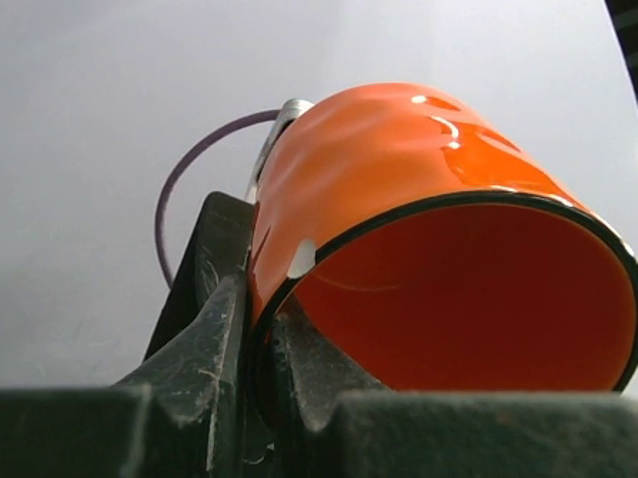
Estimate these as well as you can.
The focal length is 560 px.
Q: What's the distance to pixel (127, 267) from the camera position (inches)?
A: 24.8
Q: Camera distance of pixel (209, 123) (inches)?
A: 24.6
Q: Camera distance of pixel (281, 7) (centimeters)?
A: 63.1
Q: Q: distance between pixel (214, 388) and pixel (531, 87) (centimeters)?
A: 71.3
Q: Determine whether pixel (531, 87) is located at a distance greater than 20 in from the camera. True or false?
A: true
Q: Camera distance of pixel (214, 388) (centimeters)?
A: 7.8
